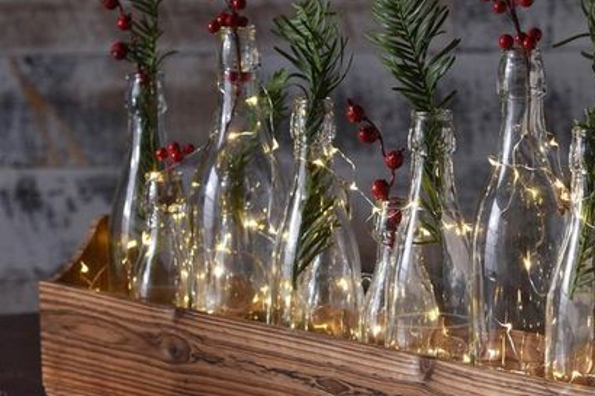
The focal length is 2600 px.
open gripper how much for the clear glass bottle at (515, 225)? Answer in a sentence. My estimate is 0.06 m.
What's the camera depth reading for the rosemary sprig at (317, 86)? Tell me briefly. Estimated at 2.00 m.
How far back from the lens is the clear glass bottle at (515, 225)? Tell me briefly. Roughly 1.92 m from the viewpoint.
